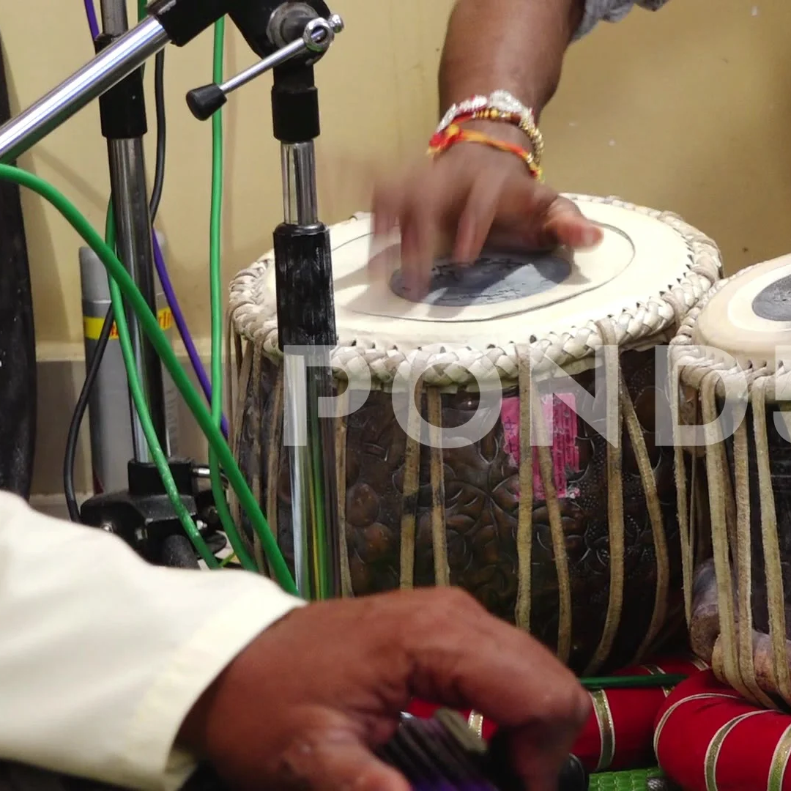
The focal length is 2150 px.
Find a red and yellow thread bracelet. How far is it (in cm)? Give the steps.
Pixel: (481, 140)
Edge pixels: (433, 135), (543, 171)
Size in the image = √((543 - 433)² + (171 - 135)²) = 116 px
Physical size ≈ 6.5 cm
Distance = focal length · physical size / size in the image = 2150 · 6.5 / 116 = 120.5 cm
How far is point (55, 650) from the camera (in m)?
0.793
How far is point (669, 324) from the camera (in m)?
1.138
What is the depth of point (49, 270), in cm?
165.4
